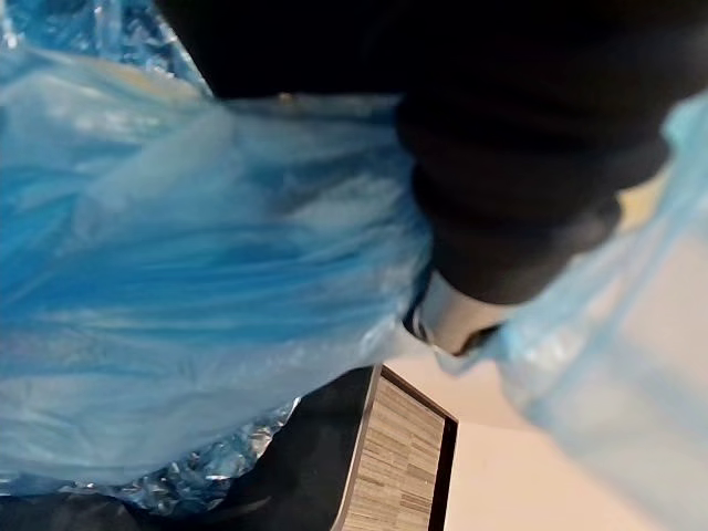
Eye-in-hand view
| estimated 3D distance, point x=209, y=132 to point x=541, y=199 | 3.0 inches |
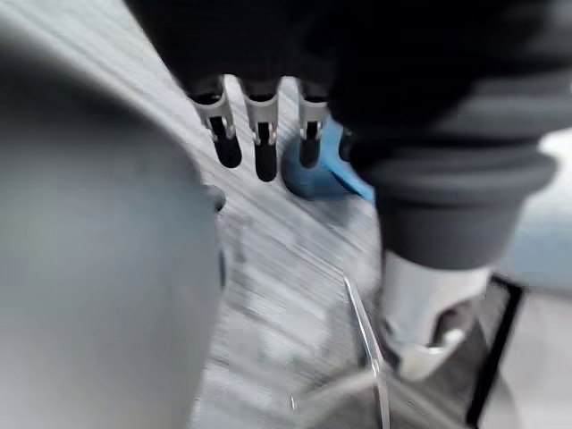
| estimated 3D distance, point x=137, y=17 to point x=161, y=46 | 0.3 inches |
